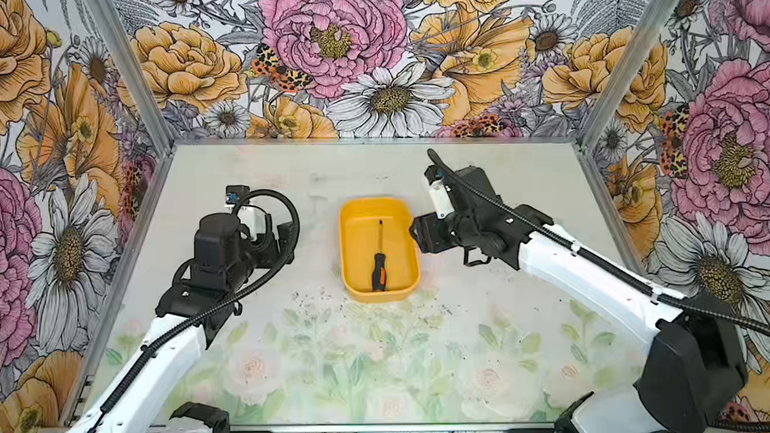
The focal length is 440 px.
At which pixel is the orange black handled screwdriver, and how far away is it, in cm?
(380, 276), 94.0 cm
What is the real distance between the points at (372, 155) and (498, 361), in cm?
60.1
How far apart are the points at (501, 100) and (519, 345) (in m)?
0.621
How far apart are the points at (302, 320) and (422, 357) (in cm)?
25.2
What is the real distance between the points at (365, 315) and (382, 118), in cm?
54.8
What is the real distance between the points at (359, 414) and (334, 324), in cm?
17.2
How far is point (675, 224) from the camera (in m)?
0.942
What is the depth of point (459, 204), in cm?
67.4
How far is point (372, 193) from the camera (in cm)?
113.1
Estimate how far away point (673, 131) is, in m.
0.945
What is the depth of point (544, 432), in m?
0.775
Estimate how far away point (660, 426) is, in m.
0.475
